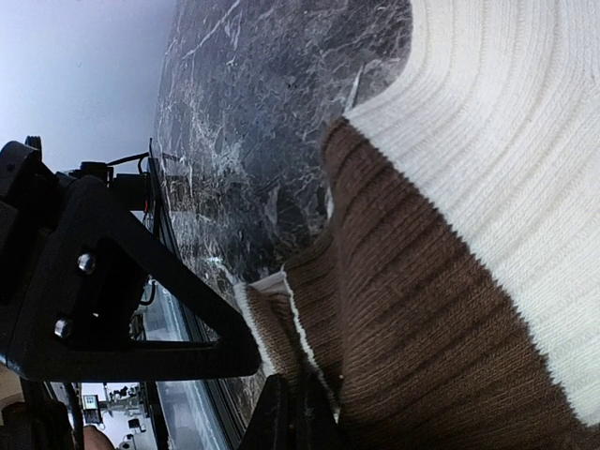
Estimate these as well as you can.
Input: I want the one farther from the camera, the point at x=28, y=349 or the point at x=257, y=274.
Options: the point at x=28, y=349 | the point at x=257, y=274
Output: the point at x=257, y=274
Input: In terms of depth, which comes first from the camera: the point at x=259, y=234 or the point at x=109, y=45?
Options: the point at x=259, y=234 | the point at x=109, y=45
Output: the point at x=259, y=234
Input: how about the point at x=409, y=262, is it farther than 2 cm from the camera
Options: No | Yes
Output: Yes
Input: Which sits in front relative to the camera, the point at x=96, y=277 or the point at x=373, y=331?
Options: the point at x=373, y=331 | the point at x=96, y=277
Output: the point at x=373, y=331
